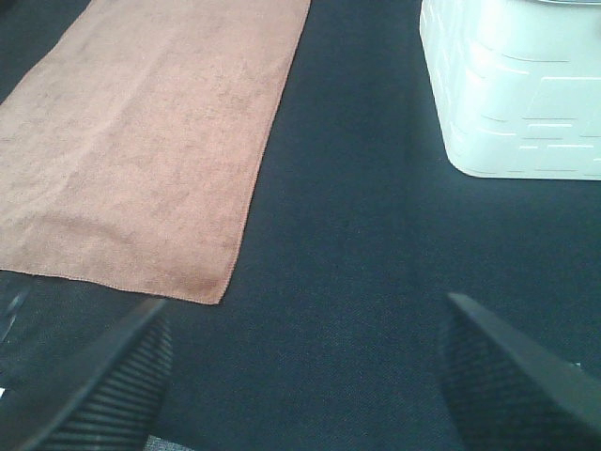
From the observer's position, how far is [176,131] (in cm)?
50.5

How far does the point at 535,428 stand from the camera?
0.249 feet

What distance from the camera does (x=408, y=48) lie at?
59.9cm

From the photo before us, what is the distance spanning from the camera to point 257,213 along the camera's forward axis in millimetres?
436

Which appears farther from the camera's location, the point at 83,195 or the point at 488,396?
the point at 83,195

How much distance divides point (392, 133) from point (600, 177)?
0.658 feet

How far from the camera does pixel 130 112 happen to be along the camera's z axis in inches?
20.60

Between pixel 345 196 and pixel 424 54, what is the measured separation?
0.822 feet

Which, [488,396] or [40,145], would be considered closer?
[488,396]

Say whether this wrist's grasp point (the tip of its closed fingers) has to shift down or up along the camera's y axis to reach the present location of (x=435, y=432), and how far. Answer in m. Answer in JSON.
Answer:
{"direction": "down", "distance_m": 0.119}

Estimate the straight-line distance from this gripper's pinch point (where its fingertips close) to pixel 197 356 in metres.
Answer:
0.257

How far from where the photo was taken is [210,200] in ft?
1.463

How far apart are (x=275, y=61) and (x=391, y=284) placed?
33.0 centimetres

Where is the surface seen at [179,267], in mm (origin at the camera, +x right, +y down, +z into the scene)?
(-103, 49, 400)

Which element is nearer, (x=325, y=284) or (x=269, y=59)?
(x=325, y=284)

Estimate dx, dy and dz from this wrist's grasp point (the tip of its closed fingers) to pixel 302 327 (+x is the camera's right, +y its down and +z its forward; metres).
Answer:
(0.001, 0.061, 0.246)

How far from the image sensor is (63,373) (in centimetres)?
8.3

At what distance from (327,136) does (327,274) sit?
0.169 metres

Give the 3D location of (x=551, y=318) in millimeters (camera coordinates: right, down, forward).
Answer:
(195, 85, 370)

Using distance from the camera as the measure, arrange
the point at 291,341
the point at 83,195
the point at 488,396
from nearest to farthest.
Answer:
1. the point at 488,396
2. the point at 291,341
3. the point at 83,195

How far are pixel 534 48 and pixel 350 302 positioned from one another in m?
0.236

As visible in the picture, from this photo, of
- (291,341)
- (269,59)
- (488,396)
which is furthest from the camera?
(269,59)

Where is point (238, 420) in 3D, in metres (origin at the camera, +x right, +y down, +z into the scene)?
(-0.043, 0.145, 0.325)

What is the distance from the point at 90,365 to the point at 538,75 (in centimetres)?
38.3

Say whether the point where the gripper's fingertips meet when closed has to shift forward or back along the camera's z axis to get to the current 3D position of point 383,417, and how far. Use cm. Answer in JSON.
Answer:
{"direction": "forward", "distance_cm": 20.5}

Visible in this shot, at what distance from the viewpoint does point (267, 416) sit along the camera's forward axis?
32.6 cm

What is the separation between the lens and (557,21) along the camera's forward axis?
331 mm
